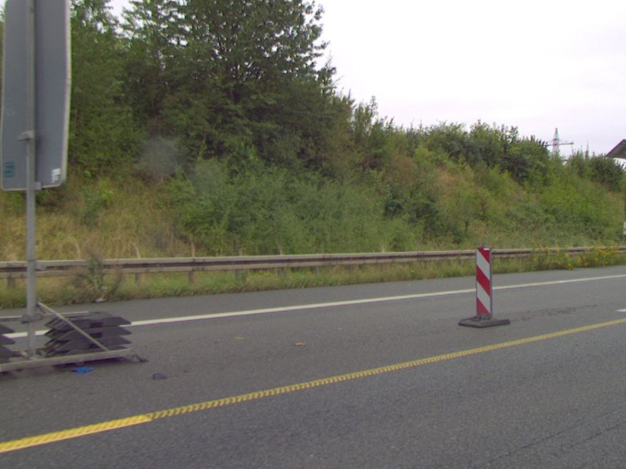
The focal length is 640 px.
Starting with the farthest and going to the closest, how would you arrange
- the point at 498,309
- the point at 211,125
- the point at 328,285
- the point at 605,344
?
the point at 211,125, the point at 328,285, the point at 498,309, the point at 605,344

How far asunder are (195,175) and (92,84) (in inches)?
179

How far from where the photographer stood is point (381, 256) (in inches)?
734

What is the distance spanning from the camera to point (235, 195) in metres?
19.6

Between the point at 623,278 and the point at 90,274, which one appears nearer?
the point at 90,274

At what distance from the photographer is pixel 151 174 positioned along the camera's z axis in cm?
2176

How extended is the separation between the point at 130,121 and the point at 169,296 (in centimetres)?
1150

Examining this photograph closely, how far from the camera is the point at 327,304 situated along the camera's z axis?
12.0 m

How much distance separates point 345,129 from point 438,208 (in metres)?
5.81

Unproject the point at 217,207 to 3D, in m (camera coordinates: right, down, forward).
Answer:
(-3.05, -0.82, 20.35)

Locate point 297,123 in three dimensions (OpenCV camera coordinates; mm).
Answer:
(-641, -4461, 26544)

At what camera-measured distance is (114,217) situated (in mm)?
18829

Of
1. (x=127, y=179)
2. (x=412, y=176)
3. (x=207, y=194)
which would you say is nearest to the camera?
(x=207, y=194)

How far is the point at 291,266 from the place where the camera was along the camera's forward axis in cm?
1747

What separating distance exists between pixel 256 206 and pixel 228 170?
5.63ft

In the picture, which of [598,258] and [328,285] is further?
[598,258]

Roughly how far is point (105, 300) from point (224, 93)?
1164 cm

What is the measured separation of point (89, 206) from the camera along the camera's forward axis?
18.3m

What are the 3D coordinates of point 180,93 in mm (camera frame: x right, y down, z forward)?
(-4676, -4769, 22391)

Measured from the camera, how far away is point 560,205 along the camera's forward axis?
36186mm

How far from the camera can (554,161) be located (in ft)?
142

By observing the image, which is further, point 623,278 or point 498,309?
point 623,278

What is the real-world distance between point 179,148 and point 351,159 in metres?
8.24
